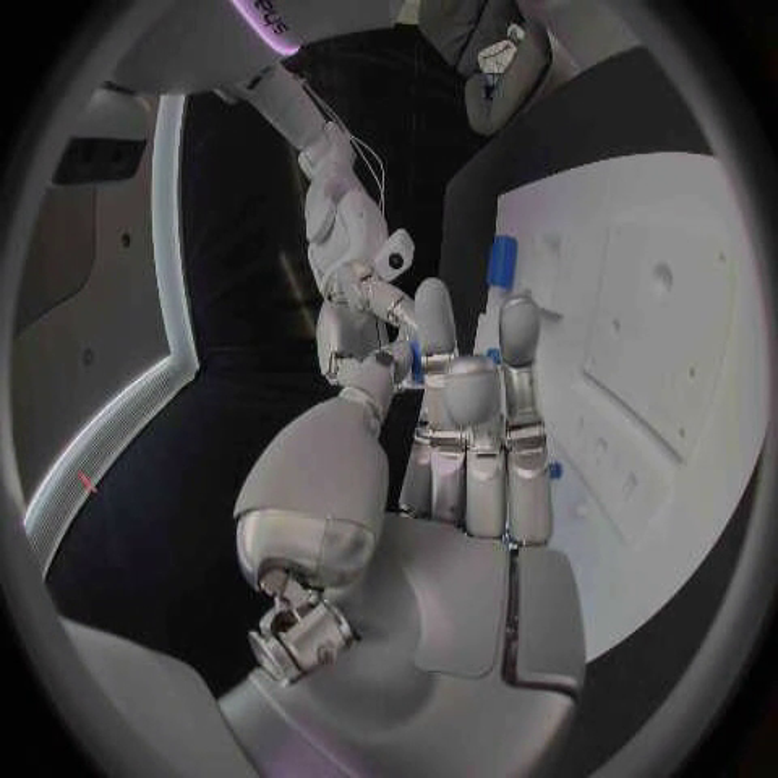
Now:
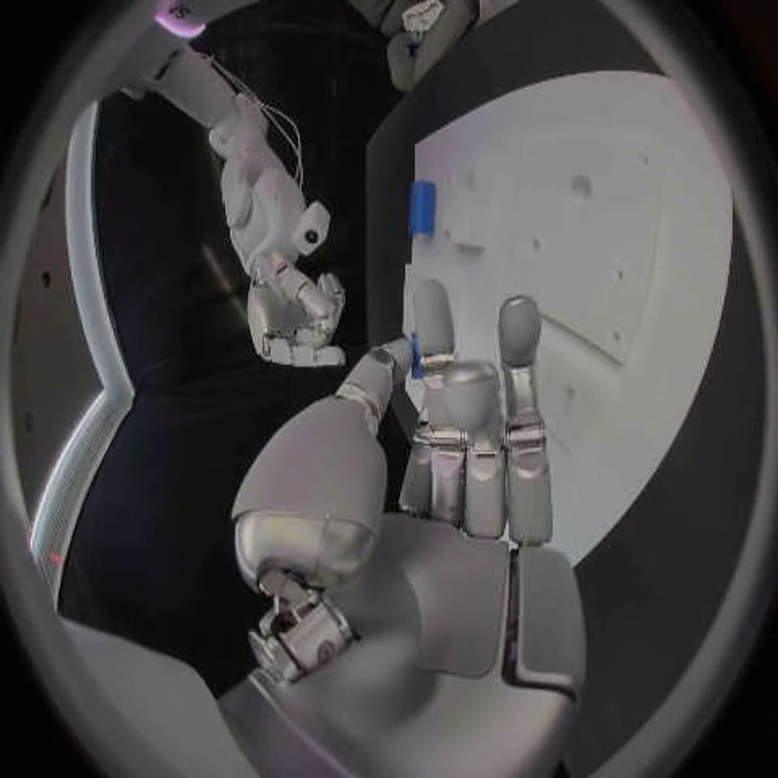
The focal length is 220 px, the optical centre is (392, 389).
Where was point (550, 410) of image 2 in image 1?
[609, 493]
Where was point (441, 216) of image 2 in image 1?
[521, 274]
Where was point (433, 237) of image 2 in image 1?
[511, 293]
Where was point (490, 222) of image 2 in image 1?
[571, 292]
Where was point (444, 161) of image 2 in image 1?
[528, 219]
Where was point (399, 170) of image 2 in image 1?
[479, 218]
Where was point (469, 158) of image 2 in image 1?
[553, 220]
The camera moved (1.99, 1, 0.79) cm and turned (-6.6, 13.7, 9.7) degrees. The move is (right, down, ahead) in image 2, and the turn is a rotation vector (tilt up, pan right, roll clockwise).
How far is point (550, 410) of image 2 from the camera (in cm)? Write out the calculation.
Same point in image 1: (609, 493)
Lens distortion: too large to triangulate
Depth by eye ≈ 16.5 cm
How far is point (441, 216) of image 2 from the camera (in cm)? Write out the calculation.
Same point in image 1: (521, 274)
Lens distortion: too large to triangulate
Depth by eye ≈ 25.5 cm
